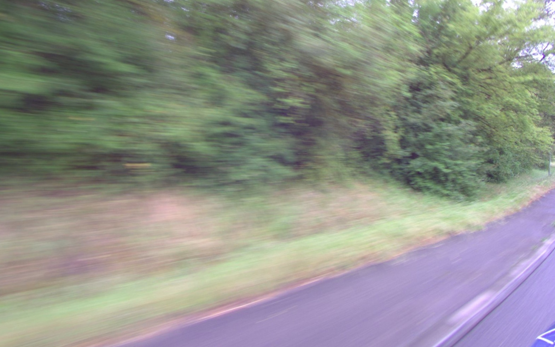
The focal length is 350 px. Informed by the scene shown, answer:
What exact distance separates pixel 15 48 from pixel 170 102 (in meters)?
2.20

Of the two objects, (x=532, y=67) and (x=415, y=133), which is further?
(x=532, y=67)

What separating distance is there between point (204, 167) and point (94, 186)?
1982mm

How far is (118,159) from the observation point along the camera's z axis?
5.96 meters

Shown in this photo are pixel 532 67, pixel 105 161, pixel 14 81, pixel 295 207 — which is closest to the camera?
pixel 14 81

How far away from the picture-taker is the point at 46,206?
15.3 ft

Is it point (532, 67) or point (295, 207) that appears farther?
point (532, 67)

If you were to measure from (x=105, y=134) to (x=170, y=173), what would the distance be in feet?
4.92

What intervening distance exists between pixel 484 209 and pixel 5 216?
29.5ft

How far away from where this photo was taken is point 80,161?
5.63 meters

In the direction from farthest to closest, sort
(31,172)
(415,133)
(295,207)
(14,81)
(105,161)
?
1. (415,133)
2. (295,207)
3. (105,161)
4. (31,172)
5. (14,81)

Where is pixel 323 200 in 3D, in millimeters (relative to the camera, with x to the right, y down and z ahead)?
(1037, 576, 7887)

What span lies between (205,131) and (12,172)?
293 cm

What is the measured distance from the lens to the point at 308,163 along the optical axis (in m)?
9.42

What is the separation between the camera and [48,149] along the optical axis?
5193mm

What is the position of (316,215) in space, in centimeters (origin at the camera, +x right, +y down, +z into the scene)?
(75, 78, 677)

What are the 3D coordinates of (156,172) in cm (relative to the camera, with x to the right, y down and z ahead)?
(-195, -1, 560)

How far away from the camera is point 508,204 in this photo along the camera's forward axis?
8720 millimetres

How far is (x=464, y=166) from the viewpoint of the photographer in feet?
39.8

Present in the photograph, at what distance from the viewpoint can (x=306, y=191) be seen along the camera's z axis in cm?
826

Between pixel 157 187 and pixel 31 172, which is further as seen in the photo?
pixel 157 187

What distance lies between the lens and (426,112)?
1145 cm

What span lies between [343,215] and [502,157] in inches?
620
